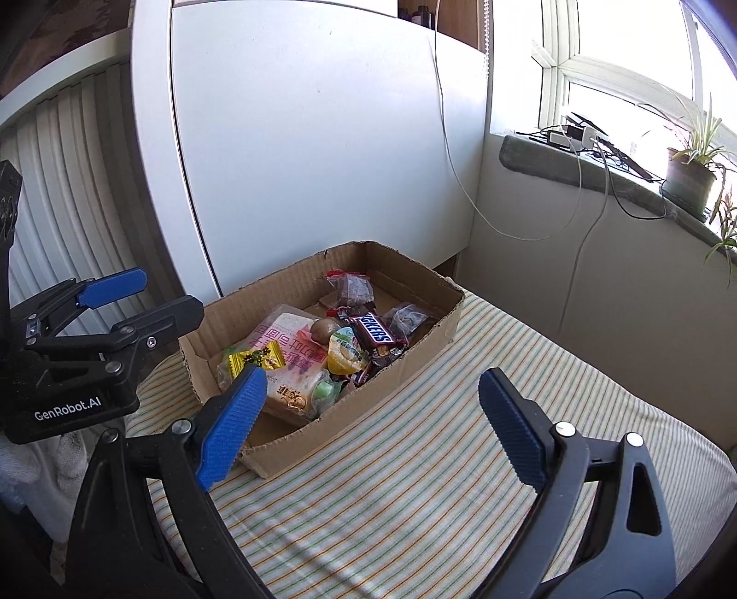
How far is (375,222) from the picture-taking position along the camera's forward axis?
1.483ft

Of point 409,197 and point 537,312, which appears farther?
point 537,312

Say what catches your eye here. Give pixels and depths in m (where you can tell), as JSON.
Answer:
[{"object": "potted plant", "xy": [688, 179]}, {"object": "yellow candy", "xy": [258, 360]}, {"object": "pink bread pack", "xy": [294, 345], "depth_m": 0.248}, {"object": "jelly cup", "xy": [348, 355], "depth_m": 0.236}, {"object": "striped cloth", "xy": [460, 460], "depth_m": 0.198}, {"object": "shallow cardboard box", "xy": [406, 355], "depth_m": 0.218}]

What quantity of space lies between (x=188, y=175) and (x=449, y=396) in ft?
1.10

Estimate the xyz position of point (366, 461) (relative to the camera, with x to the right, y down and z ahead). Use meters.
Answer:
(-0.003, 0.138, 0.200)

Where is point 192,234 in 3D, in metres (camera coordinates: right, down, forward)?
(-0.185, -0.059, 0.248)

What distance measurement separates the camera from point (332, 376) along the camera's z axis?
23.6 centimetres

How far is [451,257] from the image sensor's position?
763mm

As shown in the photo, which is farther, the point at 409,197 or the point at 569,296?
the point at 569,296

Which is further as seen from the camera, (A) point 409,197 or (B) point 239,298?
(A) point 409,197

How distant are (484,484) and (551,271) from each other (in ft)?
1.78

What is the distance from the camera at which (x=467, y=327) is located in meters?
0.32

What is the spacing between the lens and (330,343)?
0.23 metres

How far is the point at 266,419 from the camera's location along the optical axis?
222 mm

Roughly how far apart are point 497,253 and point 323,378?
1.945 ft

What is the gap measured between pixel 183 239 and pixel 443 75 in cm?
48.4

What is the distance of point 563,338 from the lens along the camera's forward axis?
585mm

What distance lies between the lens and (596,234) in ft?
1.46
